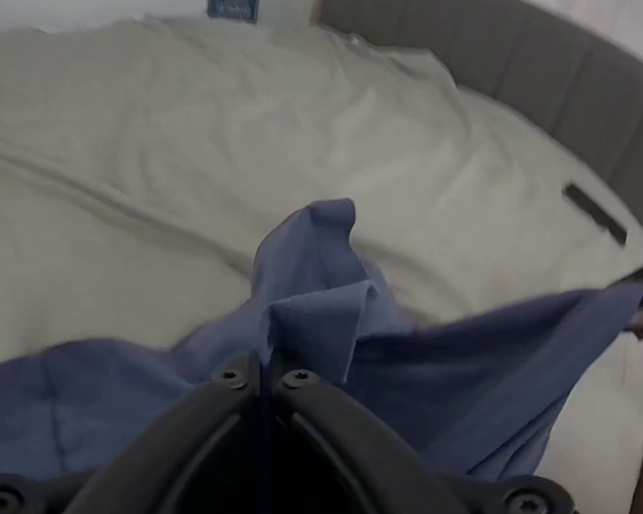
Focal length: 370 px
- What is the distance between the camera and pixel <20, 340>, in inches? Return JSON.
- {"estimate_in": 7}
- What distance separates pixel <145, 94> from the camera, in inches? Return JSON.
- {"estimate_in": 16}
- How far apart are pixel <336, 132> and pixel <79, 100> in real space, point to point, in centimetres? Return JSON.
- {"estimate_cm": 33}
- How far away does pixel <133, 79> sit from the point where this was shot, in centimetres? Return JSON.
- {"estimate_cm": 43}
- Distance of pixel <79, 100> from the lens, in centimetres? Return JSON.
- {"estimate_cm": 35}
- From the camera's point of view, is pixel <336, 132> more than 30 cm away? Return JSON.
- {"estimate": true}
